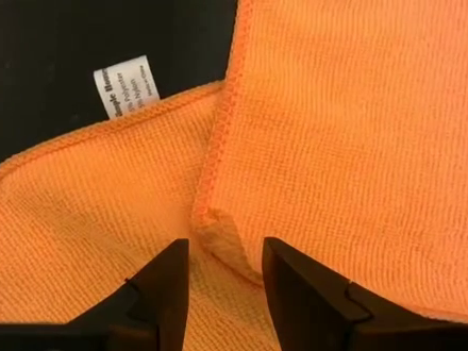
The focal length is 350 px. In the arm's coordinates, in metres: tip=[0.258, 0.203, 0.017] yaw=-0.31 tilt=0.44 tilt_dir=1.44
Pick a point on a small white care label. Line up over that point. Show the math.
Small white care label: at (122, 89)
Where the gripper would land: (224, 251)
Gap right in the picture ≈ -0.039 m
Gap up in the picture ≈ 0.059 m
Picture right, in the arm's axes = (cos(yaw), sin(yaw)) = (cos(-0.31), sin(-0.31)) = (0.952, -0.305)
Picture up, in the arm's axes = (-sin(yaw), cos(yaw)) = (0.305, 0.952)
Move = gap right * picture right + gap up * picture up = -0.039 * (0.952, -0.305) + 0.059 * (0.305, 0.952) = (-0.019, 0.068) m
New position = tip + move = (0.258, 0.203) + (-0.019, 0.068) = (0.239, 0.271) m
Distance to move = sqrt((-0.019)^2 + 0.068^2) = 0.071 m
Lined up before moving (within 0.02 m)? 0.071 >= 0.02, so no
